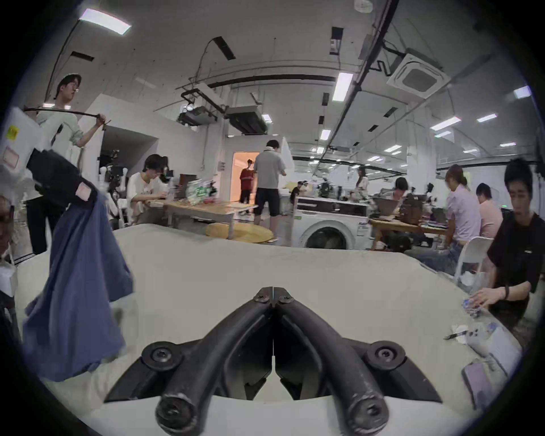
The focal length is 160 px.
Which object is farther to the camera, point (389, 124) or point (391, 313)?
point (389, 124)

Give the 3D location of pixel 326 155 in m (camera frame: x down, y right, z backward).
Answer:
(-3.169, 2.723, -7.500)

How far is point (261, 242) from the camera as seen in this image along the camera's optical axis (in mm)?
1489

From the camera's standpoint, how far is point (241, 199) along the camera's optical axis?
484.0cm

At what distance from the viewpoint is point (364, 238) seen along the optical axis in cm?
114.0

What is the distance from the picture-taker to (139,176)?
1.20 m

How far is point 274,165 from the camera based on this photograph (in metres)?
2.47

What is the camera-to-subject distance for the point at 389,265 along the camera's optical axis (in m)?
0.68

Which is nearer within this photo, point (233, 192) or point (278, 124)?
point (233, 192)

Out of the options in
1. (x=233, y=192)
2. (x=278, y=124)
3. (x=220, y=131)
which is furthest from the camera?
(x=278, y=124)

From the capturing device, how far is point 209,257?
2.204 ft

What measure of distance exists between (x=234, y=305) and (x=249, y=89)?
284.77 inches

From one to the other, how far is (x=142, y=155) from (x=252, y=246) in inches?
208.52

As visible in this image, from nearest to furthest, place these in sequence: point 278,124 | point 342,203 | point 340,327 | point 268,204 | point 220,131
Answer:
1. point 340,327
2. point 342,203
3. point 268,204
4. point 220,131
5. point 278,124

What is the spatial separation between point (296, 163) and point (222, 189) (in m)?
3.83

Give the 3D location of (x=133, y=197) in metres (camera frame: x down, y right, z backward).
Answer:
(-0.188, -1.233, -1.074)

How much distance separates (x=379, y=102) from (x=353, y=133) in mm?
2533

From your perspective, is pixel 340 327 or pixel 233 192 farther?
pixel 233 192

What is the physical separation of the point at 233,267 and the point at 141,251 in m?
0.46

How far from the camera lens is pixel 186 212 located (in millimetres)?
1165

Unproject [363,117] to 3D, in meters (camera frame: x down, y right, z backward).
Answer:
(-4.951, 4.463, -6.092)

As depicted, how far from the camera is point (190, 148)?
16.455ft

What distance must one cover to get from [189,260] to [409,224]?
1529mm
